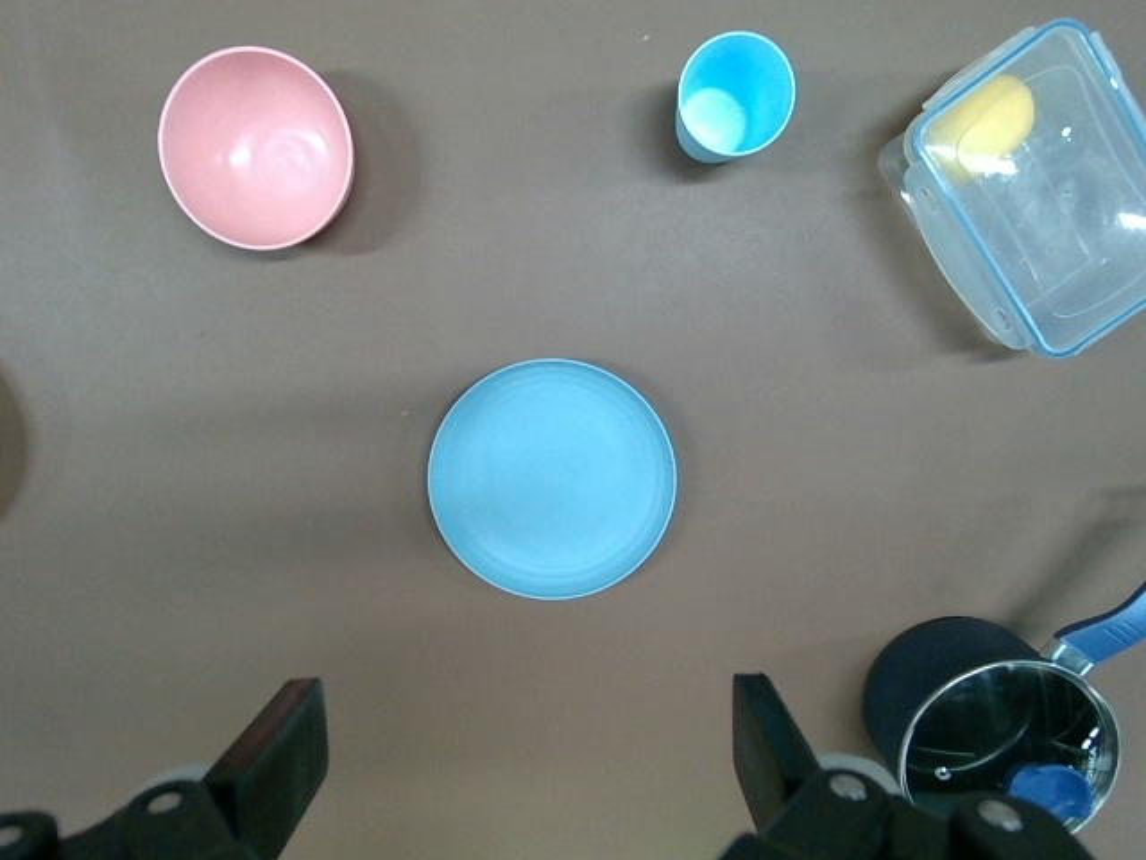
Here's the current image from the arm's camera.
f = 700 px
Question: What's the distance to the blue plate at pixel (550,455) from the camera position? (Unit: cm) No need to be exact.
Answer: 58 centimetres.

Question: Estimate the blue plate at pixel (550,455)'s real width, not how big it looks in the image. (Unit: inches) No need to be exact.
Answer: 8 inches.

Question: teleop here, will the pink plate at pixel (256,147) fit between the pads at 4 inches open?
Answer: No.

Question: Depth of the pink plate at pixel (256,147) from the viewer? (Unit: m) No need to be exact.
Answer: 0.53 metres.

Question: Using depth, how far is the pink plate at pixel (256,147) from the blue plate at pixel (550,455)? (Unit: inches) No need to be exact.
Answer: 13 inches.

